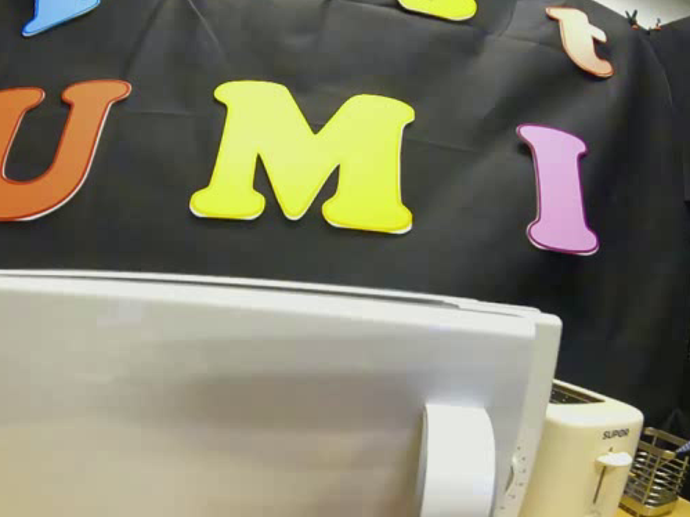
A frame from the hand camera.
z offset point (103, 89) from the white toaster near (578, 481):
36.1 cm
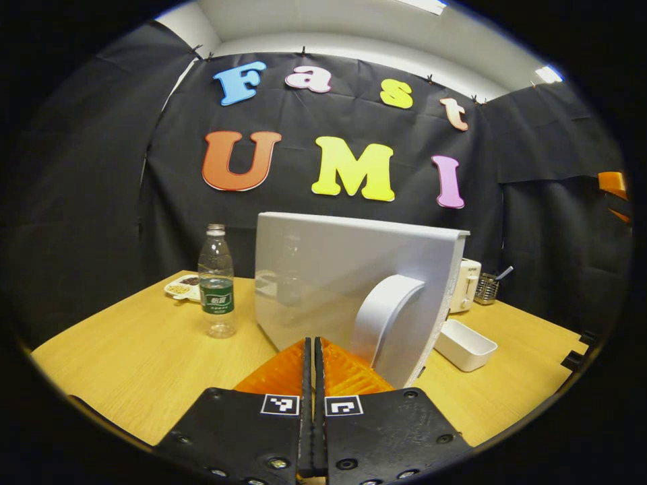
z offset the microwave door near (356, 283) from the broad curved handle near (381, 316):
4.8 cm
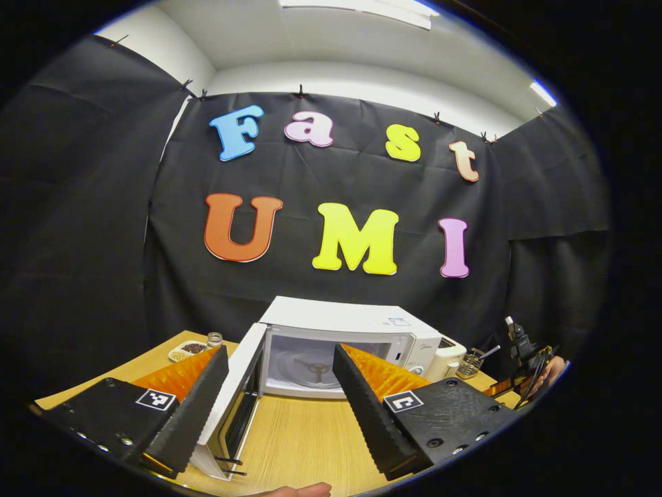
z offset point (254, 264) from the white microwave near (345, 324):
33.3 cm
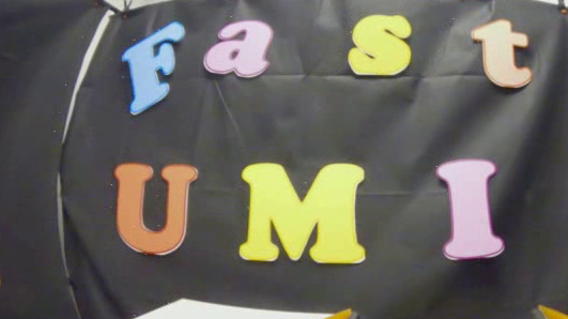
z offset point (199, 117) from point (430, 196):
23.9 cm
